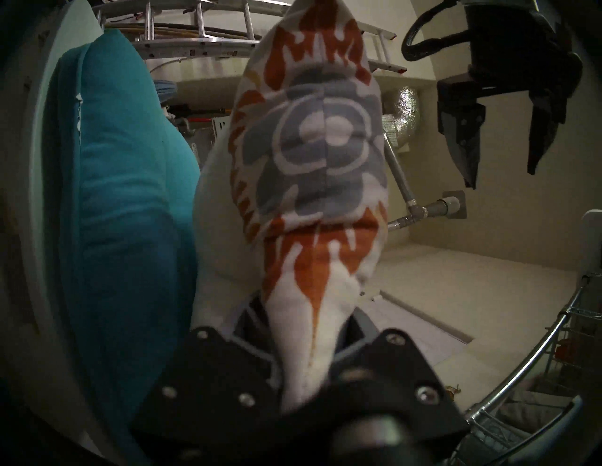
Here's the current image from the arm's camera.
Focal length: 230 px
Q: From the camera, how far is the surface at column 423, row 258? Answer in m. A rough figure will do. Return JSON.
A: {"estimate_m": 2.3}
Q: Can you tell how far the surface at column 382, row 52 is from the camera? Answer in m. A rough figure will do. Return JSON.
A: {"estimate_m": 1.8}
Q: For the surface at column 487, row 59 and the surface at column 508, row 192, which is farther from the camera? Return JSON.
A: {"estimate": "surface at column 508, row 192"}
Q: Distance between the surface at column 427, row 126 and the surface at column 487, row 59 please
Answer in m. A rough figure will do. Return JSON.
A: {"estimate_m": 2.6}
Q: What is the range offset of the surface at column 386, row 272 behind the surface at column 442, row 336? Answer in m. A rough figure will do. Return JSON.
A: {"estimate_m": 1.0}
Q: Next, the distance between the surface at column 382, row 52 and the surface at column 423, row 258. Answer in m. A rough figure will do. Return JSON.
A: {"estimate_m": 2.0}
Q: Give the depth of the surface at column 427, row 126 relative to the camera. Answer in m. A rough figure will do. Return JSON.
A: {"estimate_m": 2.3}
